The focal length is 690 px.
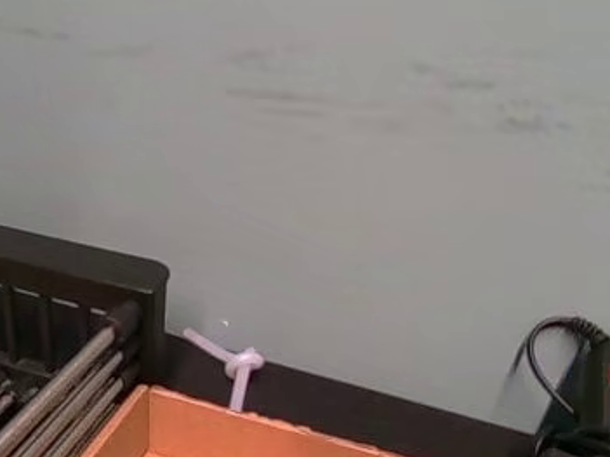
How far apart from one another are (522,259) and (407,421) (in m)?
0.109

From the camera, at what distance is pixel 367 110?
364mm

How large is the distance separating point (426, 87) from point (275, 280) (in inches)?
5.50

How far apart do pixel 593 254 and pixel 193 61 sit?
23.1 cm

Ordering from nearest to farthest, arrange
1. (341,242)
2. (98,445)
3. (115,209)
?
(98,445) → (341,242) → (115,209)

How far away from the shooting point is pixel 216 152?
1.301 feet

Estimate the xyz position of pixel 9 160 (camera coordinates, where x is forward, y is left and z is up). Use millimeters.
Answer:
(443, 196, 46)

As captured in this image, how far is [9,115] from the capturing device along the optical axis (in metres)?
0.431

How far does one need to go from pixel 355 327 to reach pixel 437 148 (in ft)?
0.378

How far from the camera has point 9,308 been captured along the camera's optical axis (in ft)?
1.123

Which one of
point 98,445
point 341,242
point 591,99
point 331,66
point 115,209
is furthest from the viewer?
point 115,209

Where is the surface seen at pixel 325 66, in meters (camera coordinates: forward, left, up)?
(0.363, -0.010, 0.082)

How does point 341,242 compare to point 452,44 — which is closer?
point 452,44

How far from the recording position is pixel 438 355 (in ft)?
1.309

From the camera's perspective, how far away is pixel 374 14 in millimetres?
349

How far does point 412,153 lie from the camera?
0.365 metres

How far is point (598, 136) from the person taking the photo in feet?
1.111

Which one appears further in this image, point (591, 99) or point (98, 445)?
point (591, 99)

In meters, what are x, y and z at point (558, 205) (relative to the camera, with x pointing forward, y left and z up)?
(0.354, -0.124, 0.010)

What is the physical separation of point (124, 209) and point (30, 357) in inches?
4.42

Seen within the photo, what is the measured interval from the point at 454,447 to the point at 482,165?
15.0 cm

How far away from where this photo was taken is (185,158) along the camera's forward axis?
1.325 feet

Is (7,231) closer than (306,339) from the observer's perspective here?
Yes
